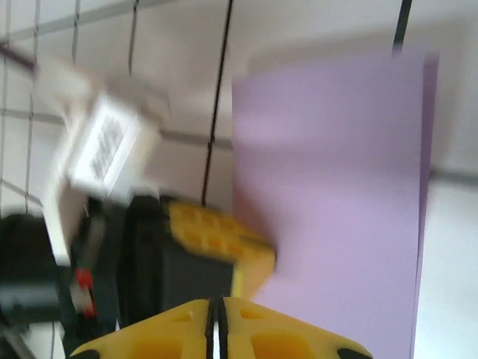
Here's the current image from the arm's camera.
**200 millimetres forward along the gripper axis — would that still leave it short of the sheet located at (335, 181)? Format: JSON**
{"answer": false}

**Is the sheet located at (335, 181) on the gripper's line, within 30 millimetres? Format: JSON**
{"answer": false}

